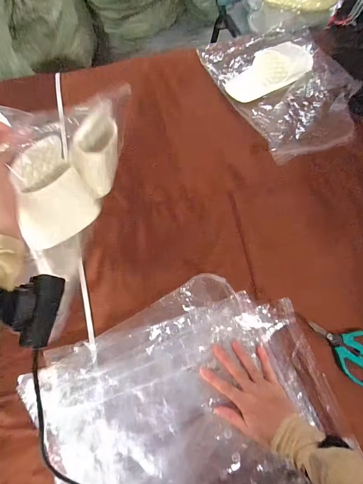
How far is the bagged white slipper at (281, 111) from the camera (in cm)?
64.6
